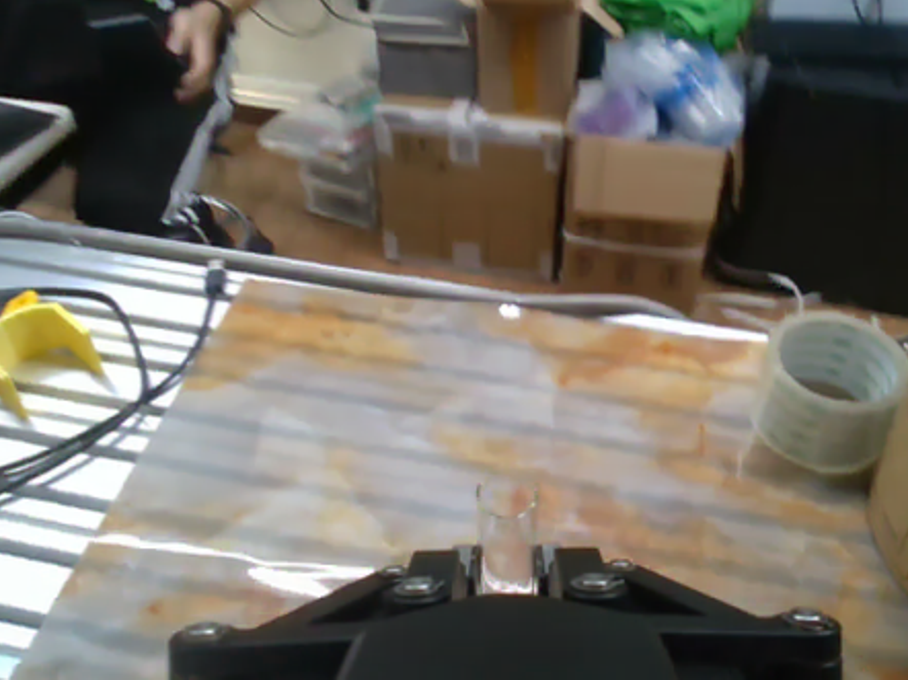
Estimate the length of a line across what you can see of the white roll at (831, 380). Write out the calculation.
Actual size ≈ 10.5 cm
Opposite edges: (798, 462), (856, 321)
Size in the image = sqrt((856 - 798)^2 + (462 - 321)^2) = 152 px
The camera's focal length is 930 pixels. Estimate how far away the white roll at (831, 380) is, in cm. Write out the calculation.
Distance from the camera = focal length * actual size / size in the image = 930 * 10.5 / 152 = 64.2 cm
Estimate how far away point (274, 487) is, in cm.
61.3
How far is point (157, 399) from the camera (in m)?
0.67
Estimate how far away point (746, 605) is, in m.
0.56
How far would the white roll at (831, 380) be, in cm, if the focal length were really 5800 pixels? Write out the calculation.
Distance from the camera = focal length * actual size / size in the image = 5800 * 10.5 / 152 = 400.7 cm
